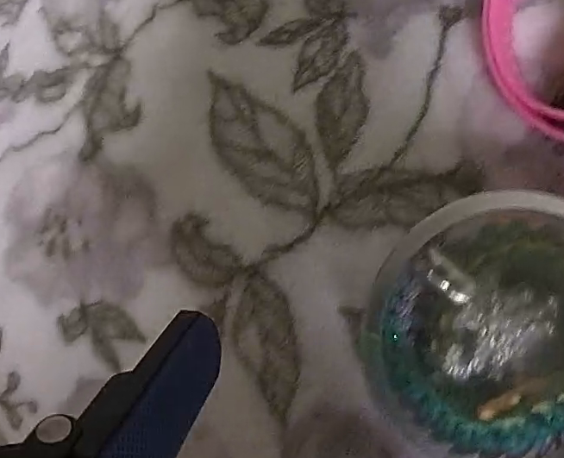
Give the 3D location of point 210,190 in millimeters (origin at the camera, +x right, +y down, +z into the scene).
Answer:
(-23, -12, 168)

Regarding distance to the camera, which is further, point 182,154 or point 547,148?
point 182,154

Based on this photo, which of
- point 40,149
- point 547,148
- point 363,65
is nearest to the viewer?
point 547,148

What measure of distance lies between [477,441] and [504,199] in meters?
0.06

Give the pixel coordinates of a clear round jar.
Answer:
(512, 339)

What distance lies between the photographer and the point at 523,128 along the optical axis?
0.14 meters

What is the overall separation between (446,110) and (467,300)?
2.49 inches

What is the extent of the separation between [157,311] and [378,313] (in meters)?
0.08

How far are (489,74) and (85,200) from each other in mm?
144

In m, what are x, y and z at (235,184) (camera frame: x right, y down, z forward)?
(-0.015, -0.014, 0.166)

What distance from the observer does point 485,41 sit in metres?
0.14

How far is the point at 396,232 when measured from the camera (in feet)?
0.48

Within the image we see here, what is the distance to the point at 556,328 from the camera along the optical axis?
10.6 cm

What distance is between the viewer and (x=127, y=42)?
0.19 metres

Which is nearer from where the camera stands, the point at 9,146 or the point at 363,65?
the point at 363,65

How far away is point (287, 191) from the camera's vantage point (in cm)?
16.0

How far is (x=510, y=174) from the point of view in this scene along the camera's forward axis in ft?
0.46

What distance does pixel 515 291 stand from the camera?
0.365ft
